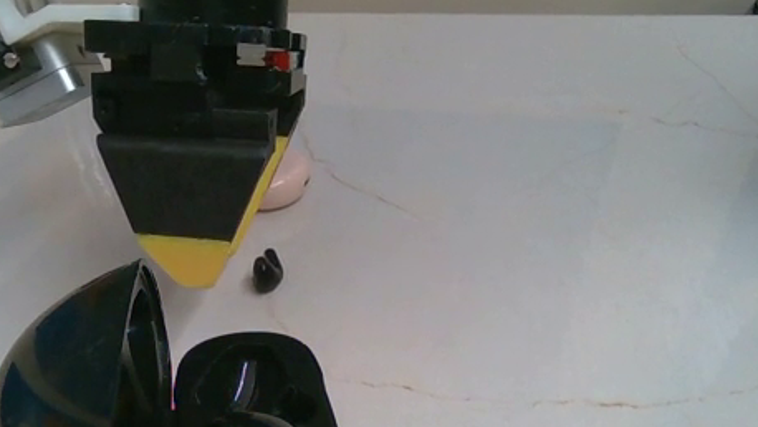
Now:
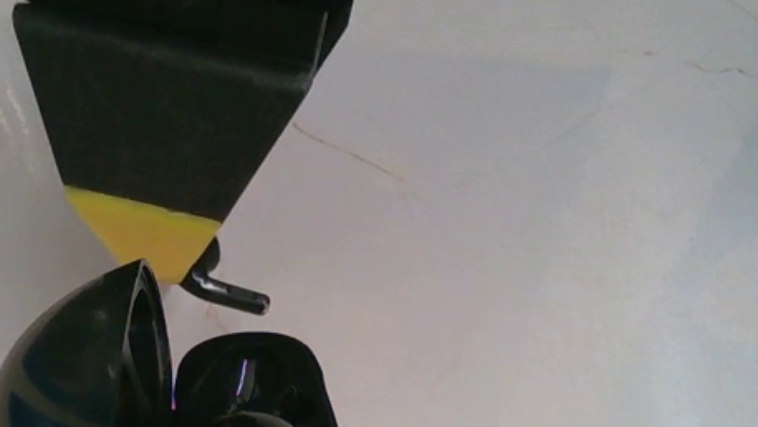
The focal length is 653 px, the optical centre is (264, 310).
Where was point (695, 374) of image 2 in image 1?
[624, 346]
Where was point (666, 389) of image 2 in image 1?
[601, 356]
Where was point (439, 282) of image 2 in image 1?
[440, 287]
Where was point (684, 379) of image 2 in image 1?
[615, 349]
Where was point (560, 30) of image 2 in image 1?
[551, 95]
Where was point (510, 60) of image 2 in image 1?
[508, 120]
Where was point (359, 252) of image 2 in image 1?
[382, 267]
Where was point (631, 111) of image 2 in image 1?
[602, 159]
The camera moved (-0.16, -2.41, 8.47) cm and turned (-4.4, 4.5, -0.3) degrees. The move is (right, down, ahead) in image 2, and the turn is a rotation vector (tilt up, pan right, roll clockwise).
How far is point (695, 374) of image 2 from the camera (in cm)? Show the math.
Same point in image 1: (624, 346)
Lens distortion: small
Without the rotation = (624, 346) rotated by (4.4, -4.5, 0.3) degrees = (559, 297)
Parallax in x = 559 - 695 = -136 px
Pixels from centre = 559 - 264 = 295 px
Depth = (focal length * move right - pixels from centre * move ahead) / parallax = (653 * (-0.16) - 295 * 8.47) / (-136) = (-104.48 - 2498.65) / (-136) = -2603.13 / (-136) = 19.1 cm
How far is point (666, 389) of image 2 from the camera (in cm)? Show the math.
Same point in image 1: (601, 356)
Lens distortion: small
Without the rotation = (601, 356) rotated by (4.4, -4.5, 0.3) degrees = (538, 307)
Parallax in x = 538 - 666 = -128 px
Pixels from centre = 538 - 264 = 274 px
Depth = (focal length * move right - pixels from centre * move ahead) / parallax = (653 * (-0.16) - 274 * 8.47) / (-128) = (-104.48 - 2320.78) / (-128) = -2425.26 / (-128) = 18.9 cm
